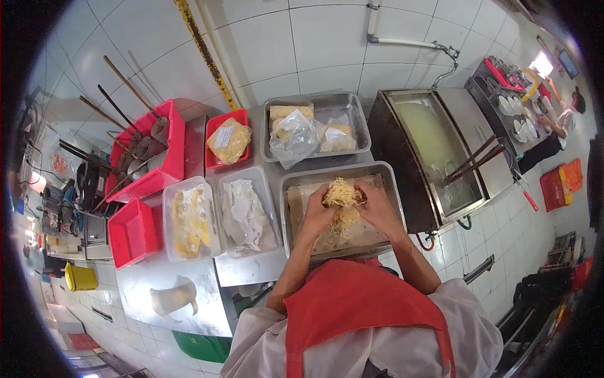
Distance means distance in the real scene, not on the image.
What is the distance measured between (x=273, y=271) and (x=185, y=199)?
361 mm

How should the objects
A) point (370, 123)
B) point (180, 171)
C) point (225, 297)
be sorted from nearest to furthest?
point (225, 297), point (180, 171), point (370, 123)

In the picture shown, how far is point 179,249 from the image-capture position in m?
0.48

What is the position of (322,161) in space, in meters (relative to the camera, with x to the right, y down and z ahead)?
(0.051, -0.073, 0.624)

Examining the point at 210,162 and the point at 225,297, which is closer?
the point at 225,297

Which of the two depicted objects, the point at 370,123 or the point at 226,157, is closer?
the point at 226,157

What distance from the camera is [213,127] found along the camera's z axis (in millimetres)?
670

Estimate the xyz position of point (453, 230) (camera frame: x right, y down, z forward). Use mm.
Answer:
(1209, 383, 1218)

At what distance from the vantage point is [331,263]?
41.0cm

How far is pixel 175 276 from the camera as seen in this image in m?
0.52

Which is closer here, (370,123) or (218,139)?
(218,139)

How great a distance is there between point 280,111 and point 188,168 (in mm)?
418

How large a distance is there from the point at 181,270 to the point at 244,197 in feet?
1.28

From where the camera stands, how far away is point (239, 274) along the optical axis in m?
0.54

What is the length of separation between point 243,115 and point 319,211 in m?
0.48

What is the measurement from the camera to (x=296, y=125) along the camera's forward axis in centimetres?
55.5

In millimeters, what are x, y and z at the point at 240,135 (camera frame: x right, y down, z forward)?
(-219, -160, 599)

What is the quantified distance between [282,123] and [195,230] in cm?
44.2

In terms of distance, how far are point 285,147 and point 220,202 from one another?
259 millimetres

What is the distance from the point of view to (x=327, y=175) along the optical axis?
0.60m

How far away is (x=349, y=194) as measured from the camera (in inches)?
17.05

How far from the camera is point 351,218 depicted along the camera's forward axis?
56.8 cm

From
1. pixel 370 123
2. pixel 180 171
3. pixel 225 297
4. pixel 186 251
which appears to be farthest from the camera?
pixel 370 123
